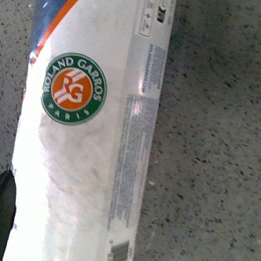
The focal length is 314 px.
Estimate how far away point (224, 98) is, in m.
0.18
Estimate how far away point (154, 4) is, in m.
0.14
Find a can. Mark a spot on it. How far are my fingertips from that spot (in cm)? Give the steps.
Where the fingertips would meet: pixel (138, 180), depth: about 10.0 cm
Can: pixel (91, 139), depth: about 13.4 cm
Ahead = object depth - fingertip depth = 13.4 - 10.0 = 3.4 cm
Right of the fingertips: about -1.8 cm
Down from the fingertips: about -1.0 cm
Distance = sqrt(ahead^2 + right^2 + down^2) = sqrt(3.4^2 + (-1.8)^2 + (-1.0)^2) = 4.0 cm
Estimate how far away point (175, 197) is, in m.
0.19
